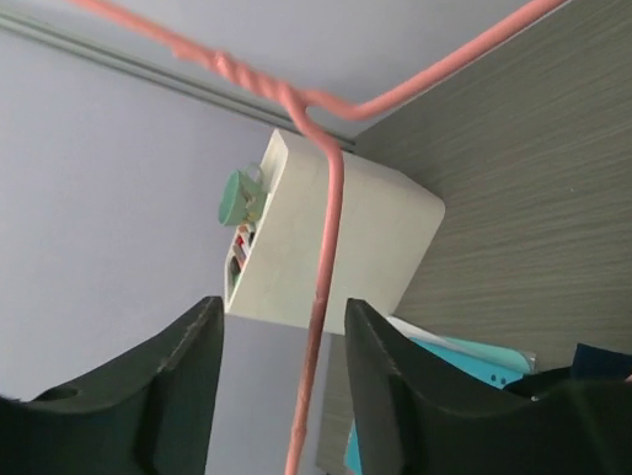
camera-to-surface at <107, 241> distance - 83.5 cm
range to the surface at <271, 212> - 67.4 cm
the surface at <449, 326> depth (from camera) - 70.2 cm
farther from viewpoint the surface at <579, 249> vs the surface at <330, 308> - the surface at <330, 308>
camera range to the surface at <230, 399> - 88.4 cm
